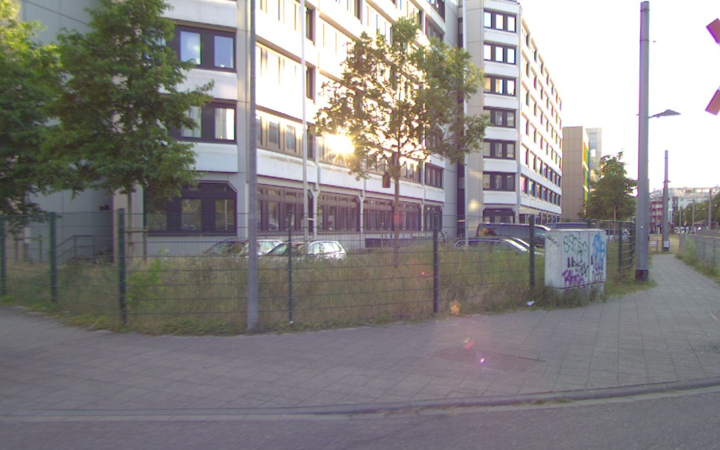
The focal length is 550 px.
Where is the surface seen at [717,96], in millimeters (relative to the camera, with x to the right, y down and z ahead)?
(4681, -1616, 6863)

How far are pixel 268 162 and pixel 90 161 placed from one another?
14.7 metres

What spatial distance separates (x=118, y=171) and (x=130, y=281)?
15.6 ft

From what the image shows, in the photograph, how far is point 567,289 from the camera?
33.9 ft

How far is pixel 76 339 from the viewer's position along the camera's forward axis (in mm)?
7426

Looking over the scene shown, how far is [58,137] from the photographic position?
13.5m

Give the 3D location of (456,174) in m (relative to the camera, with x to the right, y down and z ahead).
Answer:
(10.26, -5.05, 56.87)

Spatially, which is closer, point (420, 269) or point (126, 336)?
point (126, 336)

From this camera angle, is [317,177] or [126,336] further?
[317,177]

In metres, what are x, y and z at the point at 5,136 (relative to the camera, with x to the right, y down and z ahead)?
(-11.89, -2.84, 19.49)

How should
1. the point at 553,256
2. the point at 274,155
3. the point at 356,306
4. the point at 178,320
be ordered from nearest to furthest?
the point at 178,320 < the point at 356,306 < the point at 553,256 < the point at 274,155

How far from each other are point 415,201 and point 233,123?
23.2 meters

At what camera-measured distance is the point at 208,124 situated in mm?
25415

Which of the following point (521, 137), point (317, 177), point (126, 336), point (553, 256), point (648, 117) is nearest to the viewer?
point (126, 336)

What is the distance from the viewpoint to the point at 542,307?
384 inches

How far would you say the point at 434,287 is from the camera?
9231 millimetres

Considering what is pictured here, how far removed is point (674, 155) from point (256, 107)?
34.7m

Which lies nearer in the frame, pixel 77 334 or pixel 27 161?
pixel 77 334

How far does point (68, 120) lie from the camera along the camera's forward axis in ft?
44.4

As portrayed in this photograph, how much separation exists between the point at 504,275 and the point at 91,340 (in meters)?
7.05

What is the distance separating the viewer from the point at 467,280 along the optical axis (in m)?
10.3

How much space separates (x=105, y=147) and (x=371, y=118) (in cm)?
667

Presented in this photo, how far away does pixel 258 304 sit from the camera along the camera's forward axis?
27.5 ft
